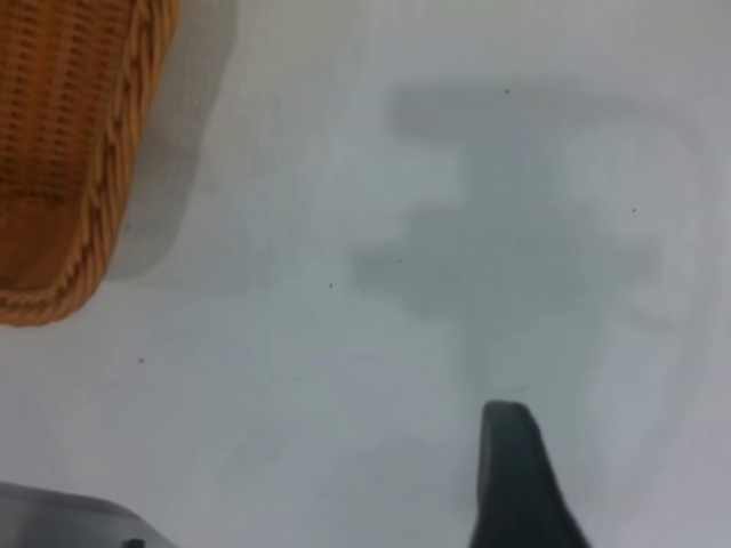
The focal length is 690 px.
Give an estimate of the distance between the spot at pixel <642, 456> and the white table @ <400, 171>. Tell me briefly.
Estimated: 207 millimetres.

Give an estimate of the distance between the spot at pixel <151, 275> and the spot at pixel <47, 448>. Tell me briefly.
Estimated: 115 millimetres.

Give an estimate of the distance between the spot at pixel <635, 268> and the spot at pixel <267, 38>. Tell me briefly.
Estimated: 221 millimetres.

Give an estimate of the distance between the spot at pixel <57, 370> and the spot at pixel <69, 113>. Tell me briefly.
Estimated: 136 millimetres.

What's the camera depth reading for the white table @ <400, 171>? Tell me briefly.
Somewhere near 354 millimetres.

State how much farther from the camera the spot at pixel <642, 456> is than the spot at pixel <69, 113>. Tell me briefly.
The gap is 54 millimetres.

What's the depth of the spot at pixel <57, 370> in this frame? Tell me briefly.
It's 375 millimetres away.

